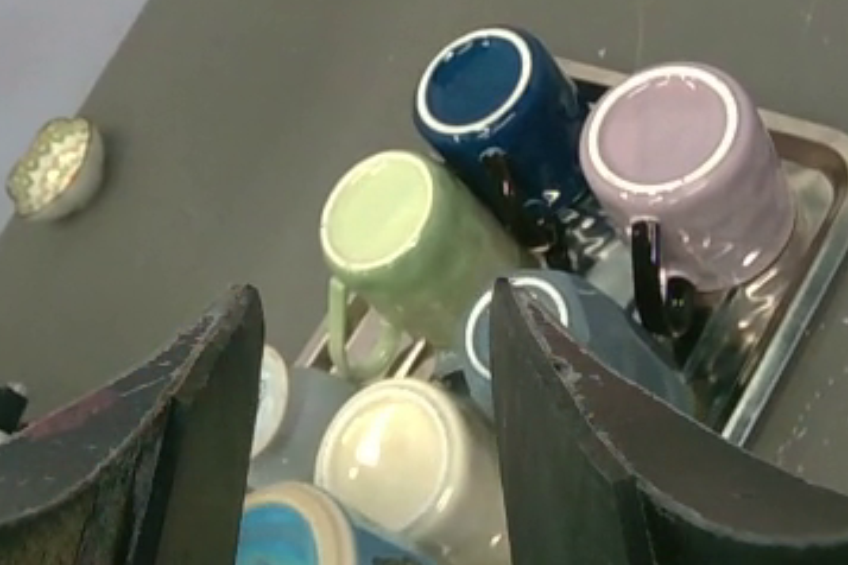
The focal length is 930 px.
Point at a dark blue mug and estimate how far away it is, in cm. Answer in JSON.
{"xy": [502, 112], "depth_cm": 49.1}
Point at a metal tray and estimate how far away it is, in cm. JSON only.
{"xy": [739, 359], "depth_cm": 44.7}
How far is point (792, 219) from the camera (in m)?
0.46
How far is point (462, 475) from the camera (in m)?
0.40
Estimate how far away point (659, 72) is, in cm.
44.9
